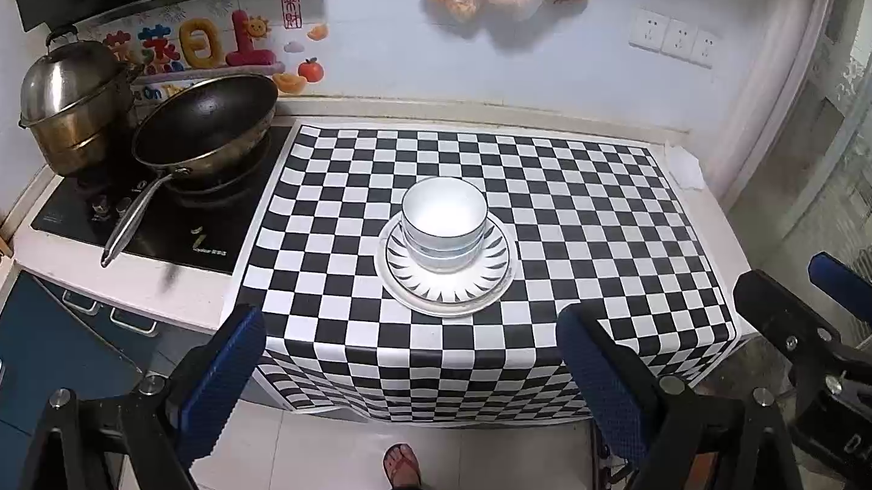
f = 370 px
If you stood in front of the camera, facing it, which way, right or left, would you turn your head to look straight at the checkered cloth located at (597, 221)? Left.
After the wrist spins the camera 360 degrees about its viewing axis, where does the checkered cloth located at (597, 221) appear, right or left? Right.
